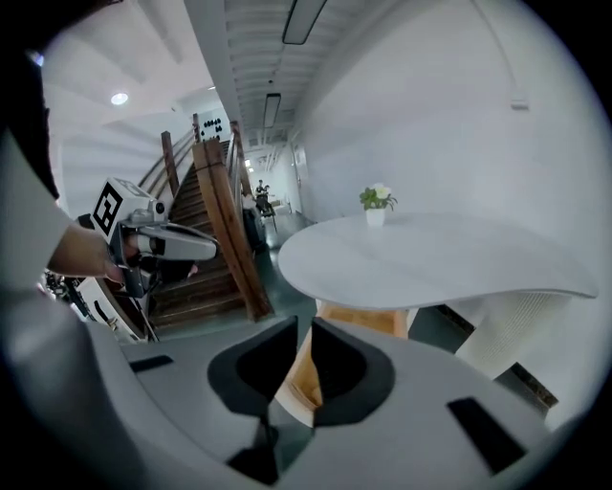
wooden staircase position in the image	221,230
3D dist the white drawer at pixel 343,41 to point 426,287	not in view
